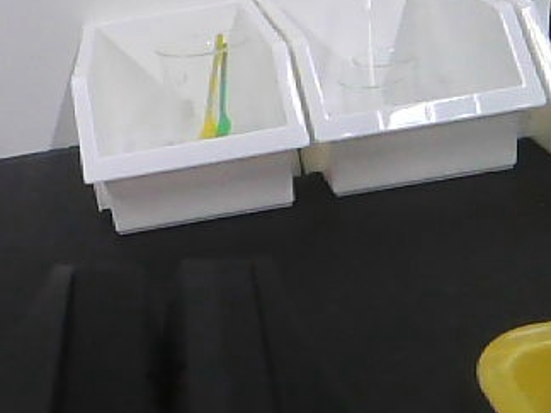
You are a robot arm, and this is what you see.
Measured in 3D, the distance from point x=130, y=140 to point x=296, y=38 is 0.189 m.
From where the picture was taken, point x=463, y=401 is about 0.405 m away.
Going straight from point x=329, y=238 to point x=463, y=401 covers 0.172 m.
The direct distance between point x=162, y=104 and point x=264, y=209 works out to 0.185 m.
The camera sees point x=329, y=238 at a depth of 0.557 m.
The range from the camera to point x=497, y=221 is 0.557 m.
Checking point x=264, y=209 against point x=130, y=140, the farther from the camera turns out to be point x=130, y=140.
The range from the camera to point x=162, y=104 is 0.735 m.
